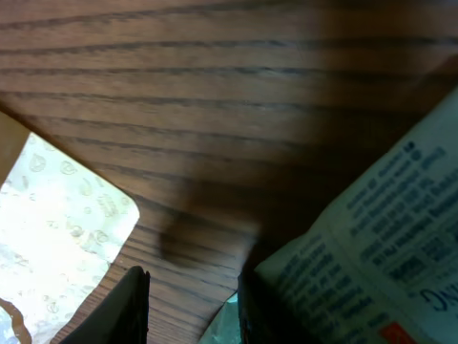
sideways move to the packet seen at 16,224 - 68 millimetres left
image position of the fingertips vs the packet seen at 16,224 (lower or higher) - lower
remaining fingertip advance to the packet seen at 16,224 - 22 millimetres
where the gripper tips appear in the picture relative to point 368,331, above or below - above
